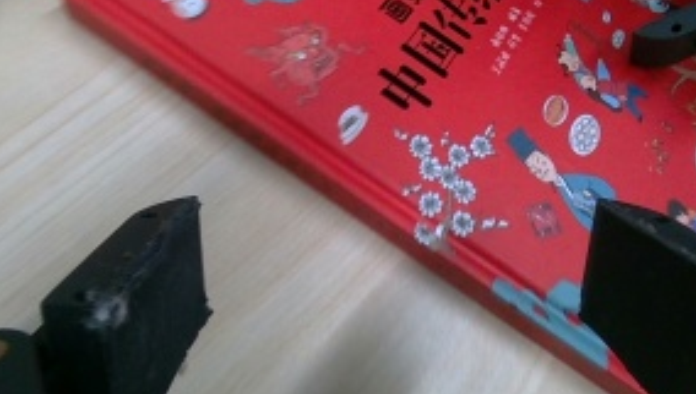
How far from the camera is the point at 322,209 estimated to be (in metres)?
0.15

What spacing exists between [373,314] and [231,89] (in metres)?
0.07

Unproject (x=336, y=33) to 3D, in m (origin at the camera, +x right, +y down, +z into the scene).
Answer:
(-0.003, -0.050, 0.162)

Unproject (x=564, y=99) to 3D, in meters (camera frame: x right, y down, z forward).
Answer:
(0.073, -0.033, 0.178)

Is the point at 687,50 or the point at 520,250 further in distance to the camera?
the point at 687,50

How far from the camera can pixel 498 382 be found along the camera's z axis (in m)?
0.14

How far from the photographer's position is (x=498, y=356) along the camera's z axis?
0.484ft

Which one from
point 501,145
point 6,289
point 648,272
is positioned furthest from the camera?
point 501,145

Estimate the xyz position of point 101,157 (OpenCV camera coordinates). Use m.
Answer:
(-0.064, -0.010, 0.139)

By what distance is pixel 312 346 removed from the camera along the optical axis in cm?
13.5

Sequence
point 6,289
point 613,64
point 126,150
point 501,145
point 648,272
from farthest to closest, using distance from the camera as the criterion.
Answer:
point 613,64
point 501,145
point 126,150
point 6,289
point 648,272

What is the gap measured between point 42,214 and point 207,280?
0.04 meters

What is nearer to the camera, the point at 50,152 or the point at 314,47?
the point at 50,152

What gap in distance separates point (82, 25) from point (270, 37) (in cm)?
5.4

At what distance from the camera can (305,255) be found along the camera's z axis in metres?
0.14

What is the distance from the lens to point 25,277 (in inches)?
4.84

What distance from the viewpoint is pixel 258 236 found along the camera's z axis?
5.60 inches

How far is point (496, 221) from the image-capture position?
6.11 inches

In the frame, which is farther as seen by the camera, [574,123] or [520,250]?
[574,123]

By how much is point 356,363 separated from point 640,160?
11.9 cm

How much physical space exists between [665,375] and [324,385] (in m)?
0.08

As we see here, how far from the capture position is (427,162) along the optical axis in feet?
0.51

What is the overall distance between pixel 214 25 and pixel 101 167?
51 millimetres
